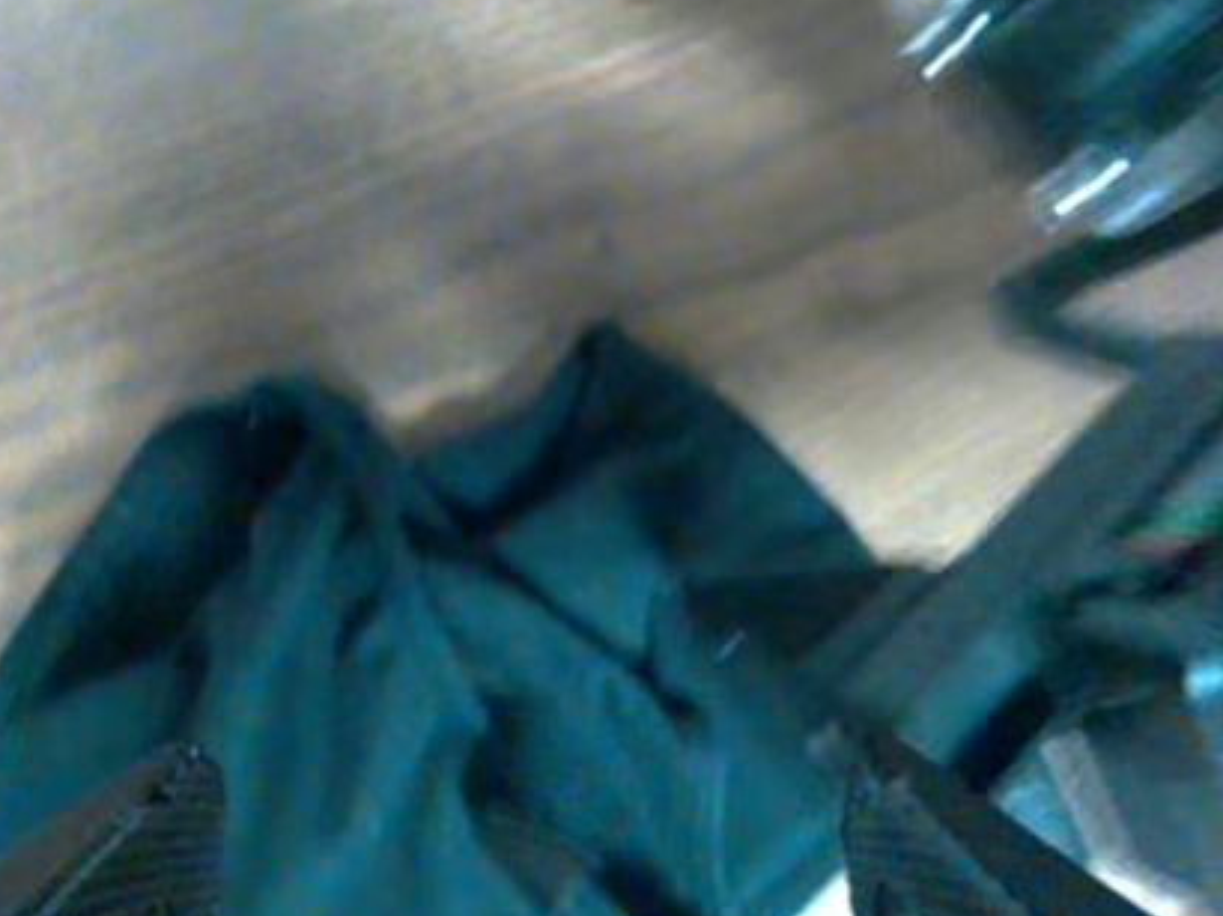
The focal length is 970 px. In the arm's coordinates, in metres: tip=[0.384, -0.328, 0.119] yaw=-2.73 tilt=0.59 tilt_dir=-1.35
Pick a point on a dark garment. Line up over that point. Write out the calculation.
Dark garment: pixel (532, 801)
Going straight down, the gripper lands at: (440, 659)
Gap right in the image ≈ 0.021 m
Gap up in the image ≈ -0.032 m
Image right, in the arm's axes = (cos(yaw), sin(yaw)) = (cos(-2.73), sin(-2.73)) = (-0.916, -0.400)
Image up, in the arm's axes = (-sin(yaw), cos(yaw)) = (0.400, -0.916)
Move = gap right × image right + gap up × image up = 0.021 × (-0.916, -0.400) + (-0.032) × (0.400, -0.916) = (-0.032, 0.021) m
Goal = tip + move = (0.384, -0.328) + (-0.032, 0.021) = (0.352, -0.307) m
Length of the move = √((-0.032)² + 0.021²) = 0.038 m
Lined up to begin with (within 0.02 m)? 0.038 ≥ 0.02, so no
